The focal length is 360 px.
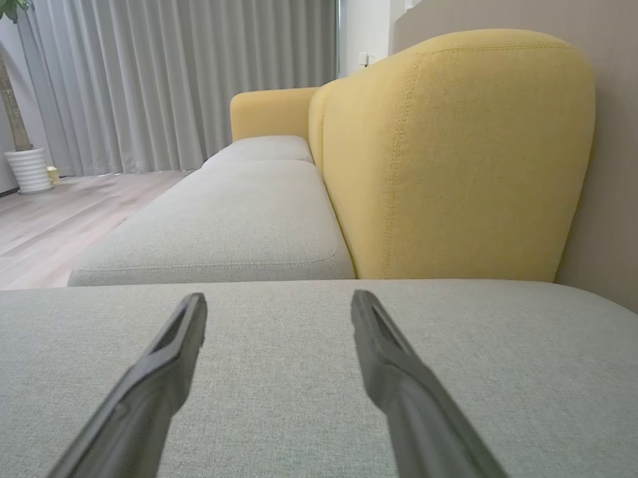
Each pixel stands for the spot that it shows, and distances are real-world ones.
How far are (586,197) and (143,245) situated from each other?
0.76 metres

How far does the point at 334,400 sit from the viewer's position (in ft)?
0.88

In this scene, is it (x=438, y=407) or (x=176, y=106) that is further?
(x=176, y=106)

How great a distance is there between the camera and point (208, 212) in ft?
2.64

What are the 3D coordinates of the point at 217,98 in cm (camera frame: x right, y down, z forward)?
(-100.7, -139.2, 358.2)

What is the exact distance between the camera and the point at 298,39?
348.7cm

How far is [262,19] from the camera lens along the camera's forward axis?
3.40 metres

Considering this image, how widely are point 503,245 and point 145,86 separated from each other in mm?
3815

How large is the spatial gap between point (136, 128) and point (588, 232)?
12.947 feet

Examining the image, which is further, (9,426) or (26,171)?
(26,171)

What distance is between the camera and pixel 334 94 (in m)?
1.28

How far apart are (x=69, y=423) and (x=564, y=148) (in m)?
0.67

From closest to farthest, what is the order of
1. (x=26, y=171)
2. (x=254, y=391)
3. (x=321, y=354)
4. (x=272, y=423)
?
1. (x=272, y=423)
2. (x=254, y=391)
3. (x=321, y=354)
4. (x=26, y=171)

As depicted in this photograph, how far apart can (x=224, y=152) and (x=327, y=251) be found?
1590 millimetres

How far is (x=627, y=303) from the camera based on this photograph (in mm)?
523

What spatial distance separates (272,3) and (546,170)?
3.54 m

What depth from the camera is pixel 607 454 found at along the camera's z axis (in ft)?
0.79

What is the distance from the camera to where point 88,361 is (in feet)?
0.99

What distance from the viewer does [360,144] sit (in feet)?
2.28

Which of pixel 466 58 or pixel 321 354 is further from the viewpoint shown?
pixel 466 58

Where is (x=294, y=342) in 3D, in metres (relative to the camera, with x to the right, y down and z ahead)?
(-0.024, 0.100, 0.336)

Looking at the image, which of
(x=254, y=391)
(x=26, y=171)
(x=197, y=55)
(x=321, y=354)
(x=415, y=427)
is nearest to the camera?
(x=415, y=427)

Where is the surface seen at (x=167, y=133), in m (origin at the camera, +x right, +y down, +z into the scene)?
(-1.561, -1.095, 3.635)
